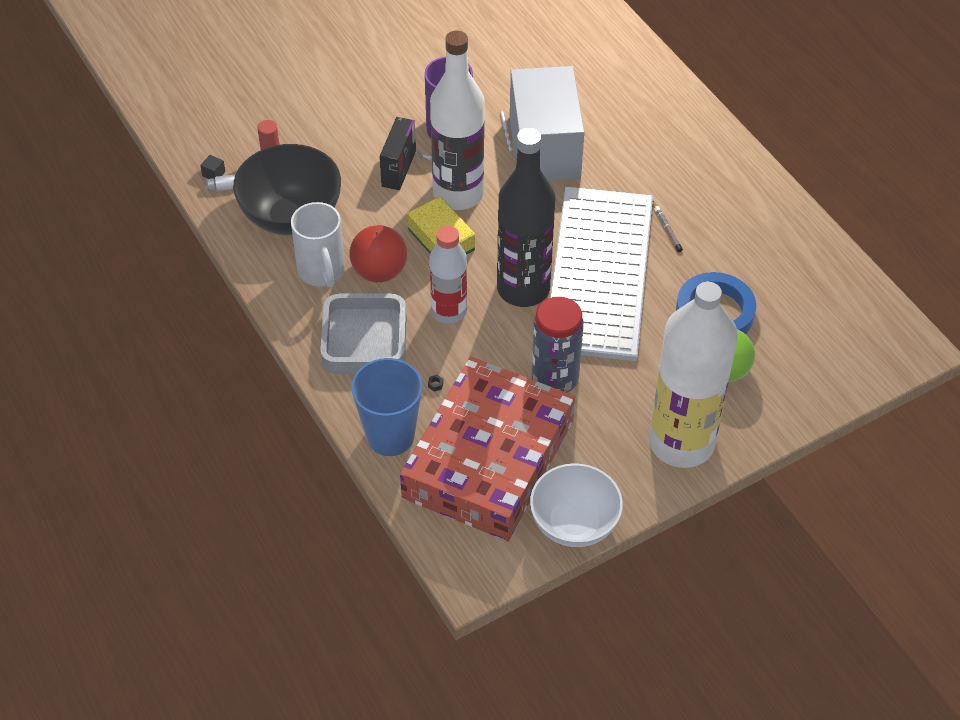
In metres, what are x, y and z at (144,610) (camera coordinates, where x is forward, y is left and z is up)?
(2.943, 0.597, -0.446)

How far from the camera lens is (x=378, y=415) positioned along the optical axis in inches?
81.94

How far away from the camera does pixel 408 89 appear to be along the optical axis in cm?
259.1

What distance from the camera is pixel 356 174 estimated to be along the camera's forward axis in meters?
2.481

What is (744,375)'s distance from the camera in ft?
7.301

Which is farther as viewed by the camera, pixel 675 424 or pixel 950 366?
pixel 950 366

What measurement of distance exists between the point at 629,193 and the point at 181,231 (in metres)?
1.342

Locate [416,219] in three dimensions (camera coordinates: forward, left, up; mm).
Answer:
(2378, 91, 202)

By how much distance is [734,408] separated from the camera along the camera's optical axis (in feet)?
7.301

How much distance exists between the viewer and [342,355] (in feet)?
7.458

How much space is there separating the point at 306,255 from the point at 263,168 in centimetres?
20.6

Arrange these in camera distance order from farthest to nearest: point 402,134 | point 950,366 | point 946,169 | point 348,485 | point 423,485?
point 946,169 → point 348,485 → point 402,134 → point 950,366 → point 423,485

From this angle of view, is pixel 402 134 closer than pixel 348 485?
Yes

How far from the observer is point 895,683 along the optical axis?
9.389 feet

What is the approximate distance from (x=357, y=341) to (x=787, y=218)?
0.663 meters

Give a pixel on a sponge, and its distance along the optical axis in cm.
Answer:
(435, 218), 237.9 cm

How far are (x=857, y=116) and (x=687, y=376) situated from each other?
6.121 feet

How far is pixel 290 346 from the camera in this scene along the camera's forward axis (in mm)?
2286

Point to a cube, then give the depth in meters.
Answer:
[212, 167], 2.455 meters
